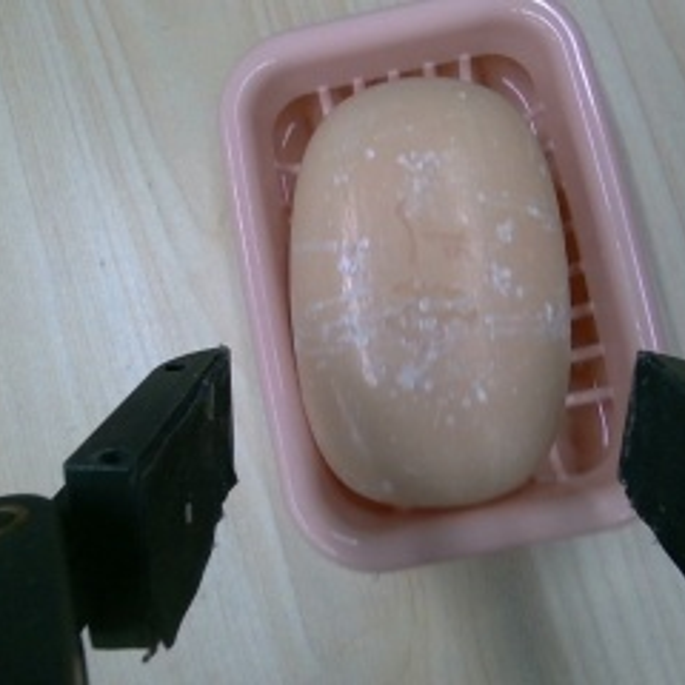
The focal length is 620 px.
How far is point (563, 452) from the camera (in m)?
0.14
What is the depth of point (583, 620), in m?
0.15
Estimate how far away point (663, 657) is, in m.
0.15
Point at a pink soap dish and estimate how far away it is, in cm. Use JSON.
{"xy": [503, 44], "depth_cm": 14.3}
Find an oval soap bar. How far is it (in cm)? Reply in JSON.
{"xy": [429, 283], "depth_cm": 12.1}
